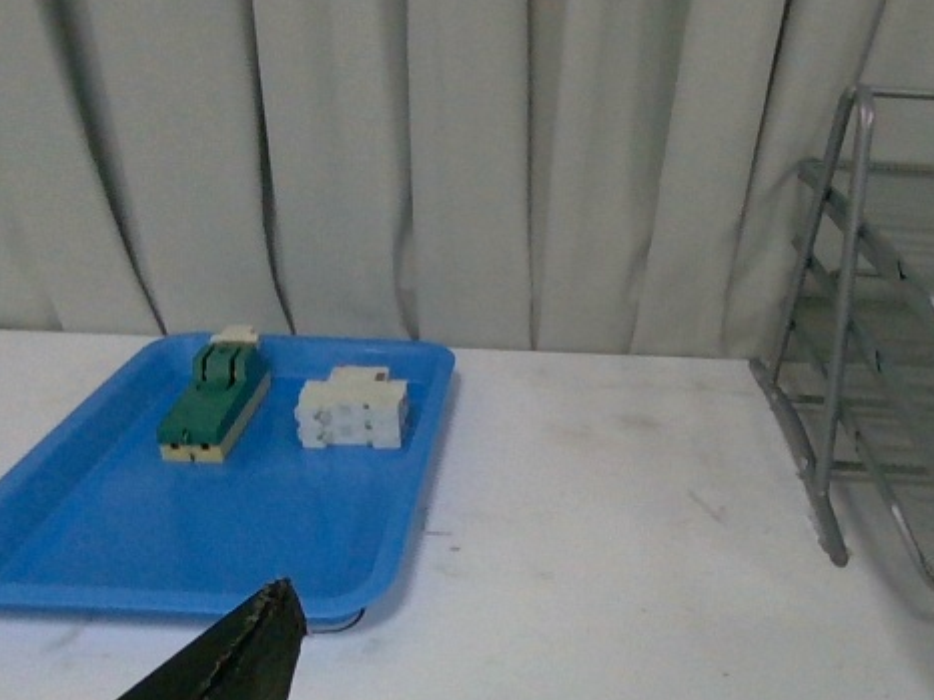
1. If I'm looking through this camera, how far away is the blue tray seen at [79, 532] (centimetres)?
50.9 cm.
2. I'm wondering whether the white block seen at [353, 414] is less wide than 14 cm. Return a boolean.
True
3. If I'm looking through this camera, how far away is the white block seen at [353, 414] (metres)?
0.572 m.
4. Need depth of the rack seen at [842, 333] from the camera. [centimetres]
49.0 cm.
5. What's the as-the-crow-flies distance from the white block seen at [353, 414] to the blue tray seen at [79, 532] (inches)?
7.5 in.
